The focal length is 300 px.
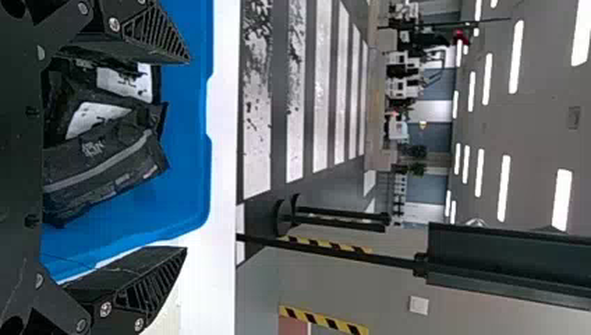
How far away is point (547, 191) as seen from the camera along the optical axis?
3847 mm

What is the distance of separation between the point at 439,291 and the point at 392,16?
6547 millimetres

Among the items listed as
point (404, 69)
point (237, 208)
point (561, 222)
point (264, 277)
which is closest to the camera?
point (237, 208)

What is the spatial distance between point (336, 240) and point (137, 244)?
2401mm

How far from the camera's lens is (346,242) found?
257.3 centimetres

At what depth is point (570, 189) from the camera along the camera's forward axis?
3.275m

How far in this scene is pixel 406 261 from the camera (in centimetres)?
152.6

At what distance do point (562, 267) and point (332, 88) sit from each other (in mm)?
3101

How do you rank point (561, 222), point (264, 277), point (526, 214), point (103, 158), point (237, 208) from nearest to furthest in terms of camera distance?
1. point (103, 158)
2. point (237, 208)
3. point (264, 277)
4. point (561, 222)
5. point (526, 214)

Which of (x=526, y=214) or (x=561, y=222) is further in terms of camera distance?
(x=526, y=214)

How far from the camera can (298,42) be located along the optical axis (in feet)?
9.224

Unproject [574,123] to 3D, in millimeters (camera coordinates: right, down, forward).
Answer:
(3079, -472, 3299)

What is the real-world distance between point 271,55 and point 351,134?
320.0 centimetres

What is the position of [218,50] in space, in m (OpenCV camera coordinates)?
(-0.135, -0.201, 0.524)

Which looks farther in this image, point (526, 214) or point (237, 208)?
point (526, 214)

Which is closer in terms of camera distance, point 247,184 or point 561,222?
point 247,184

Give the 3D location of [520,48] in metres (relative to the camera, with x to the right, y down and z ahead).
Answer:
(3.875, -2.039, 5.151)

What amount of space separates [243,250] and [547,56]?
4839mm

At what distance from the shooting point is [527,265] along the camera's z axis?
1.383 metres

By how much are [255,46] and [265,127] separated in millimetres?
582

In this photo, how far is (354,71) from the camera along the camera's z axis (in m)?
5.194

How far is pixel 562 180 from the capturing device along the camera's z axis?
11.289 feet

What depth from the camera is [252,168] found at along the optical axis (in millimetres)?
2171
